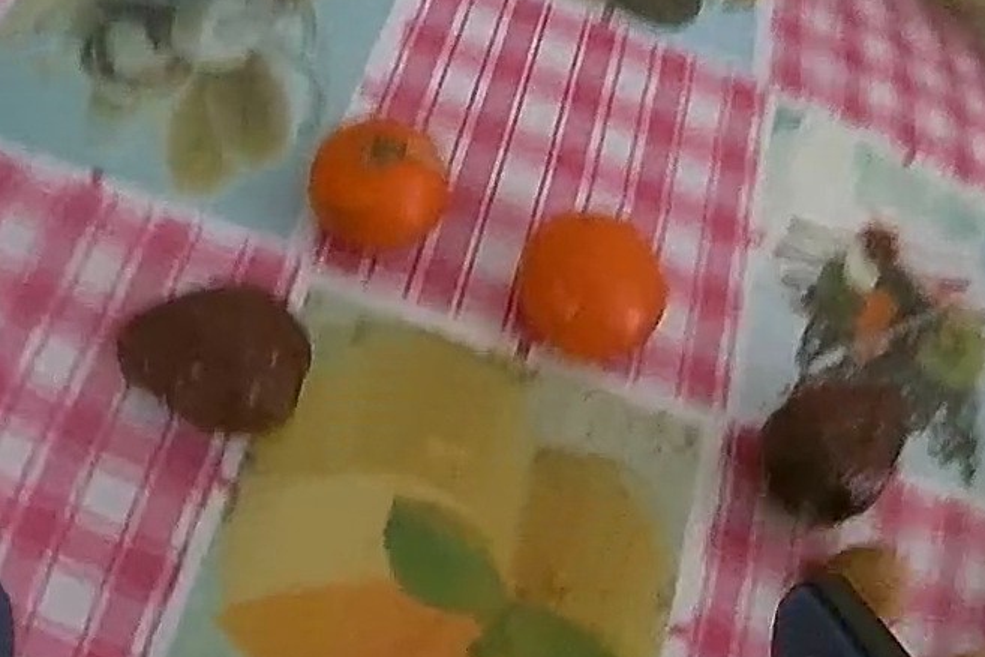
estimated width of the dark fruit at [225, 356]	45 mm.
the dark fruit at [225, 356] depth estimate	198 mm.
